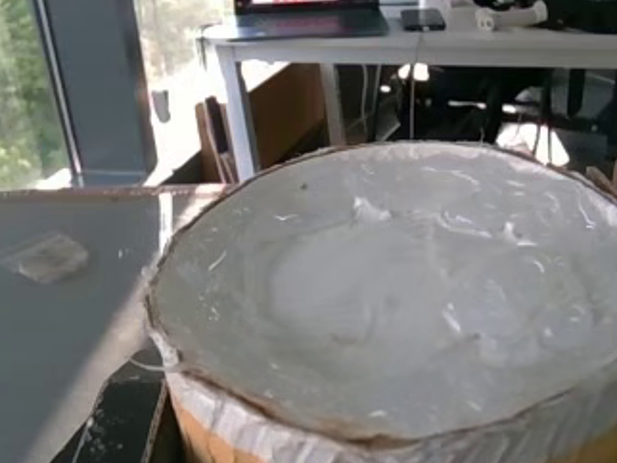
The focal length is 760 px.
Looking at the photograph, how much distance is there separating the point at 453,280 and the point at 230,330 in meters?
0.023

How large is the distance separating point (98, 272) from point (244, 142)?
96.0cm

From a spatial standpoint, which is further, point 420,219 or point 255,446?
point 420,219

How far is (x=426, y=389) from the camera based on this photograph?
6.1 cm

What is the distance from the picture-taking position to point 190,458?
7.0cm

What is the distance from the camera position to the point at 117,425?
71 millimetres

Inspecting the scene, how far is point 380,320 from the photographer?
71 mm

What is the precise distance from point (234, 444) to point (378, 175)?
0.041 m

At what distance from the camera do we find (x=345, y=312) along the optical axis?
2.85 inches

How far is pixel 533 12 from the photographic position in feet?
4.306

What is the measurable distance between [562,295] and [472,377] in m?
0.014

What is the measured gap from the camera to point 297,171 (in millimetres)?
93

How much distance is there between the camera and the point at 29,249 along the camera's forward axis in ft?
1.741

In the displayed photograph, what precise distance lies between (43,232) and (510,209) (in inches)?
20.32

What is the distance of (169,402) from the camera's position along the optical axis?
75 millimetres

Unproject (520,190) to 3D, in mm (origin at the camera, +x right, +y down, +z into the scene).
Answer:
(24, -4, 85)

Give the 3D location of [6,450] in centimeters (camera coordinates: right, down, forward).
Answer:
(-13.7, 10.0, 33.7)

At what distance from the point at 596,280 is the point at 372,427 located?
0.092ft

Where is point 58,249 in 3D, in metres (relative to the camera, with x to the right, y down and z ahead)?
(-0.172, 0.013, 0.526)
